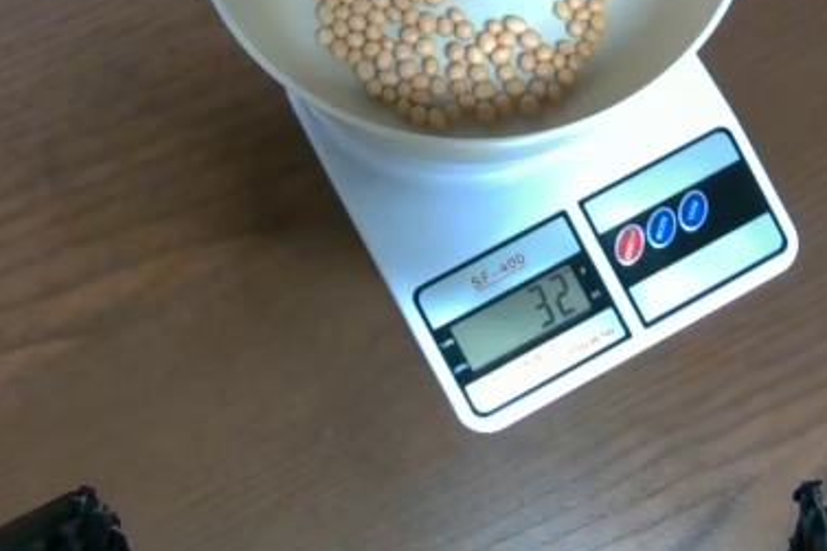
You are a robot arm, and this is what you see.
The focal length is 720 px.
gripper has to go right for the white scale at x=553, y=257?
Yes.
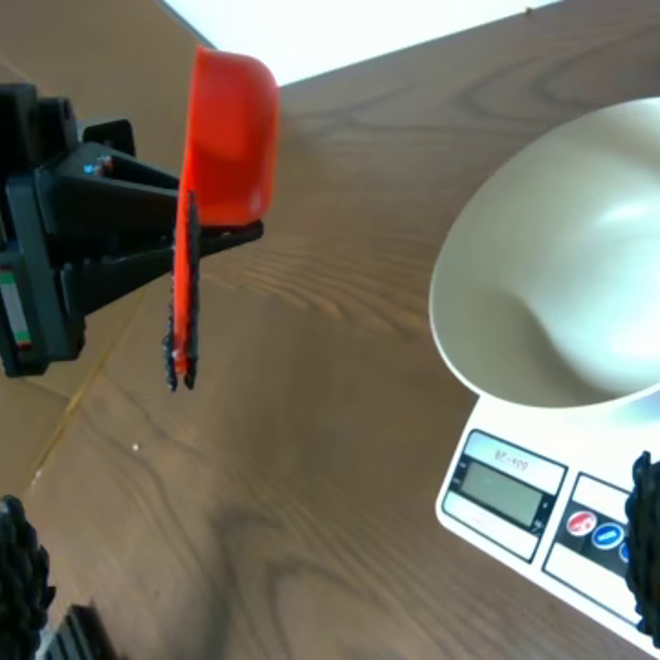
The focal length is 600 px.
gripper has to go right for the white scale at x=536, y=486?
Yes.
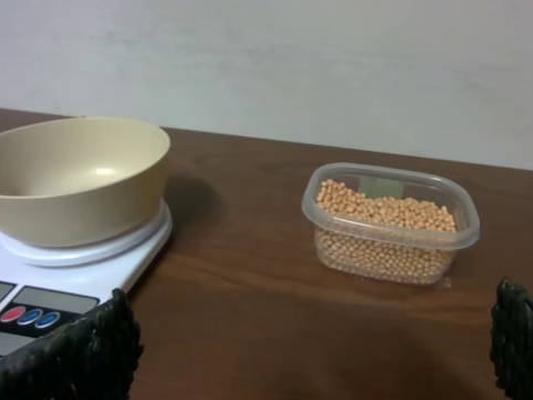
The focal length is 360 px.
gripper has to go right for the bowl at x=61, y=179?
No.
